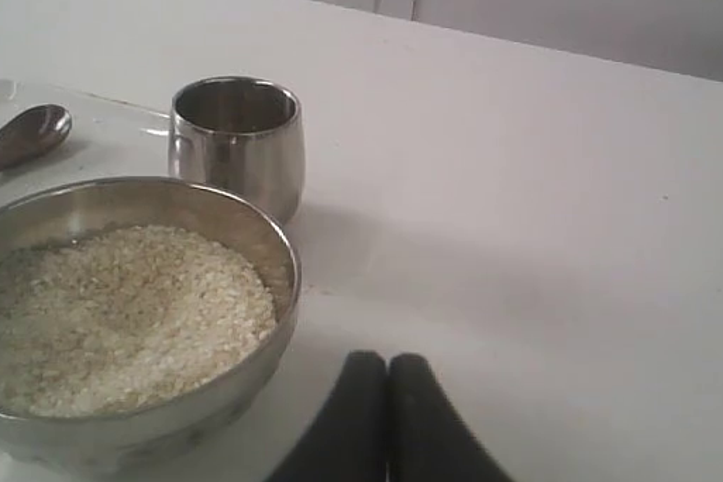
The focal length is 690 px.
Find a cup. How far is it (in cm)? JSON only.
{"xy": [236, 143], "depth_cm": 36.3}
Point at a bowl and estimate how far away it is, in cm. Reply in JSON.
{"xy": [238, 381], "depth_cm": 26.0}
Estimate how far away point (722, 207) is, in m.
0.517
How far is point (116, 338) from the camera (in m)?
0.287
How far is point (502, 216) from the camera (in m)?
0.475
